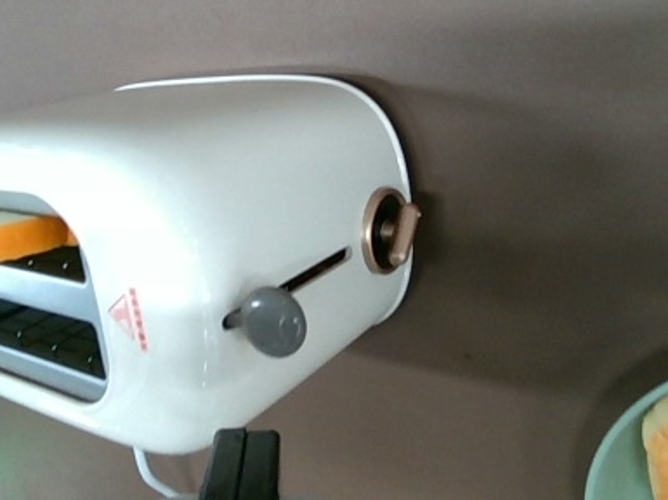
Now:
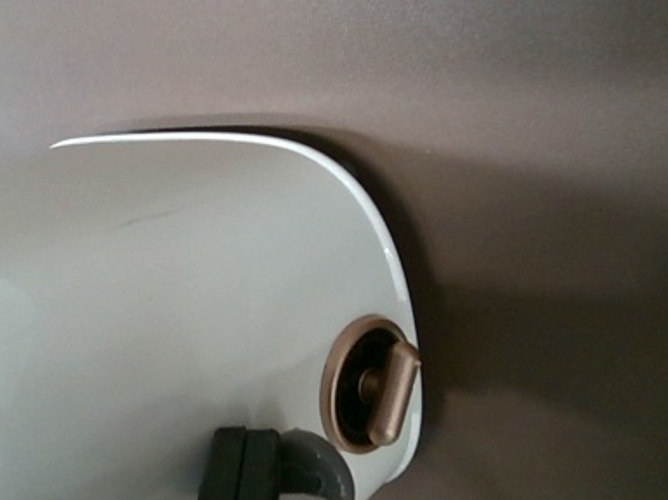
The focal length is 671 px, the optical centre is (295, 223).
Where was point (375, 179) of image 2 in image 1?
[386, 109]
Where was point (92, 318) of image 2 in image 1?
[254, 161]
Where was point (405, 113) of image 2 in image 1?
[412, 64]
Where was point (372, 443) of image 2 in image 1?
[392, 266]
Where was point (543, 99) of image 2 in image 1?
[504, 54]
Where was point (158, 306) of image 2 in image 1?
[287, 160]
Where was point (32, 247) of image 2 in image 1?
[204, 121]
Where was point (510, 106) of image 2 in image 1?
[484, 58]
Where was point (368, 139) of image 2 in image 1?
[383, 82]
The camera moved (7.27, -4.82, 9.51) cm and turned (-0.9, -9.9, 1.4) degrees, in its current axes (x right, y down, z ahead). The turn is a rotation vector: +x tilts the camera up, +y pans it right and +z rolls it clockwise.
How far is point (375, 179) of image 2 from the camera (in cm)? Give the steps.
In image 1: (386, 109)
Lens distortion: small
Corrected for the turn = (386, 109) rotated by (0.9, 9.9, -1.4) degrees = (505, 90)
Disparity in x = 505 - 375 = 130 px
Pixels from centre = 505 - 295 = 210 px
Depth = (focal length × move right - pixels from centre × move ahead) / disparity = (671 × 7.27 - 210 × 9.51) / 130 = (4878.17 - 1997.1) / 130 = 2881.07 / 130 = 22.2 cm
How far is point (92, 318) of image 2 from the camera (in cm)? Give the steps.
In image 1: (254, 161)
Lens distortion: small
Corrected for the turn = (254, 161) rotated by (0.9, 9.9, -1.4) degrees = (369, 150)
Disparity in x = 369 - 92 = 277 px
Pixels from centre = 369 - 295 = 74 px
Depth = (focal length × move right - pixels from centre × move ahead) / disparity = (671 × 7.27 - 74 × 9.51) / 277 = (4878.17 - 703.74) / 277 = 4174.43 / 277 = 15.1 cm
